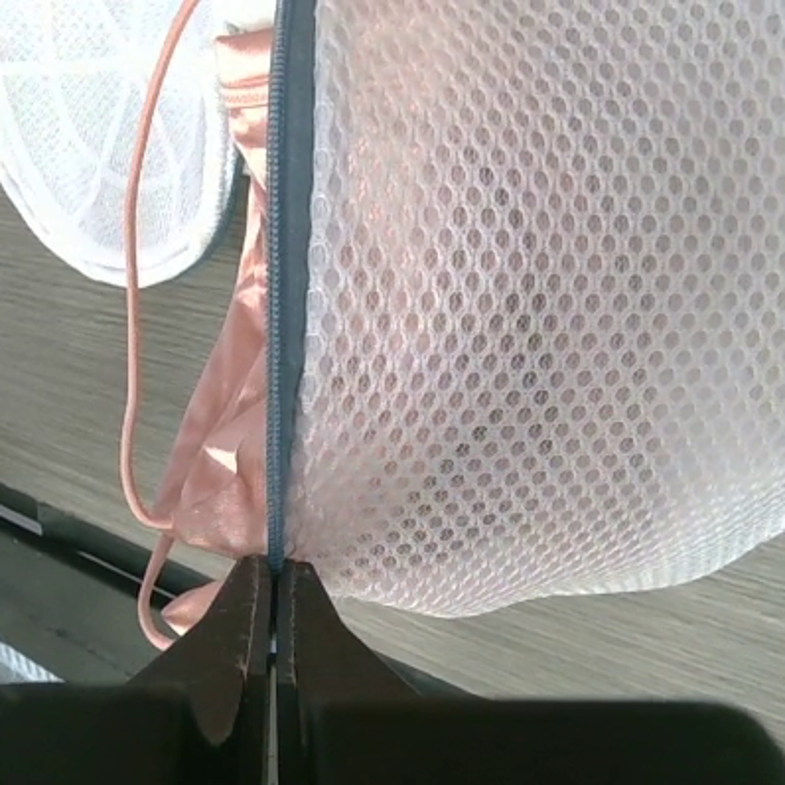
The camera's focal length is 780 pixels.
side offset the thin strap located at <139, 162> ... left 55 mm
fingertip plane to the thin strap located at <139, 162> ... 189 mm
